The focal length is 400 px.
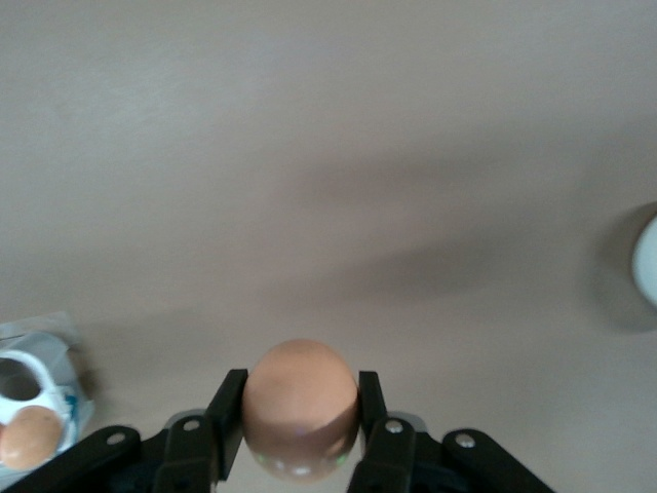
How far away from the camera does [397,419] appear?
0.386 ft

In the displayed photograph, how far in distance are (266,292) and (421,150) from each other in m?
0.16

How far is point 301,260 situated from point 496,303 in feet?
0.55

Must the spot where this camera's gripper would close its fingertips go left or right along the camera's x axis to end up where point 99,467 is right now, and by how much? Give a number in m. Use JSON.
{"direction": "left", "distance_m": 0.047}

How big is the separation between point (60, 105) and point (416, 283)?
0.29 metres

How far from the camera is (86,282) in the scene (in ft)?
1.02

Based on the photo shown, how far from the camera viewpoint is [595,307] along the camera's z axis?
0.34m

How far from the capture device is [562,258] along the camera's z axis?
0.33 meters

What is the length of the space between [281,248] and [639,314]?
0.32 metres

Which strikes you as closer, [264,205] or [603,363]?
[264,205]

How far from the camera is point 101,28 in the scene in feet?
0.85

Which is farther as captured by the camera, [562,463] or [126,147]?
[562,463]

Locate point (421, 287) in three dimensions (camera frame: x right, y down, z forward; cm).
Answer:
(7.5, 3.2, 32.8)

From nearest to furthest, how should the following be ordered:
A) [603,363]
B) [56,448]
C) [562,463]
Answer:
[56,448], [603,363], [562,463]

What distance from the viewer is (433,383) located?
35.7 cm

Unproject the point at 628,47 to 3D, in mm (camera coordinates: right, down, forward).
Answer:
(212, -142, 280)

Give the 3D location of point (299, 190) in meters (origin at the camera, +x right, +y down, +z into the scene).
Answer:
(-0.024, -0.043, 0.299)

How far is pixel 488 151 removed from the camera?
29.7 cm

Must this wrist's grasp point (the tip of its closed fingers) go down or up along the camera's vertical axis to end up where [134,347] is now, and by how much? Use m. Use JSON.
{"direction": "down", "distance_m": 0.024}

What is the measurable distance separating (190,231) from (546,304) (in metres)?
0.30

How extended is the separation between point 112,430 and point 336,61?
0.25m

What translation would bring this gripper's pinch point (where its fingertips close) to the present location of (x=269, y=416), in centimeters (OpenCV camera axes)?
(-1.0, -0.3, -3.0)

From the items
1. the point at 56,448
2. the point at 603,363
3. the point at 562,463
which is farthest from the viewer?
the point at 562,463

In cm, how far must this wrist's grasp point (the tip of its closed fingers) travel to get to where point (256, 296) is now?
16.8

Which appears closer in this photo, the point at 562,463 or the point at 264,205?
the point at 264,205

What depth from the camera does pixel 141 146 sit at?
11.18 inches

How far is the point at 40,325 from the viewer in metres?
0.32
